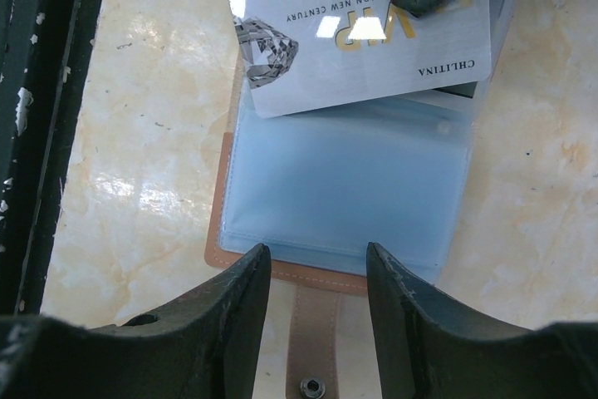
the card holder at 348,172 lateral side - Right
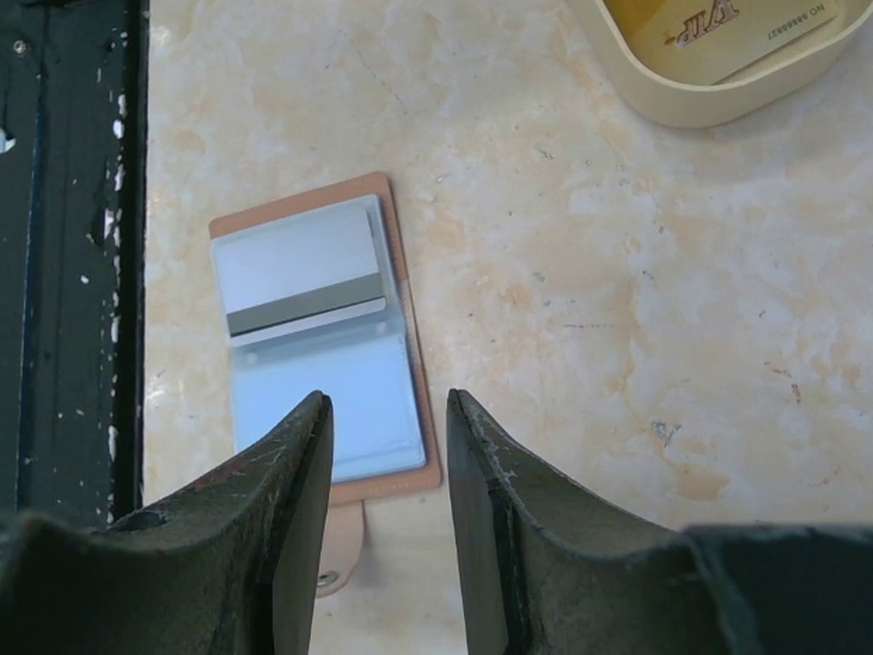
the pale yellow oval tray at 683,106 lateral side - Right
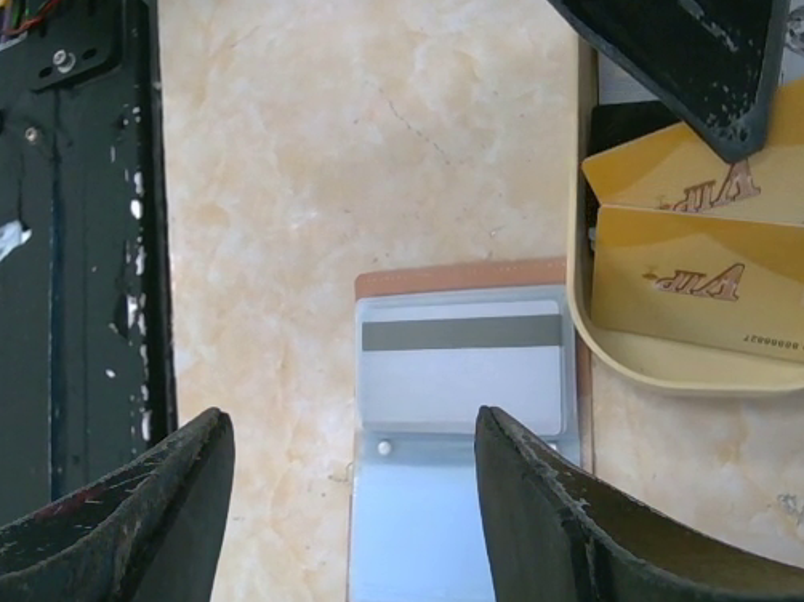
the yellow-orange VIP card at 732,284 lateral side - Right
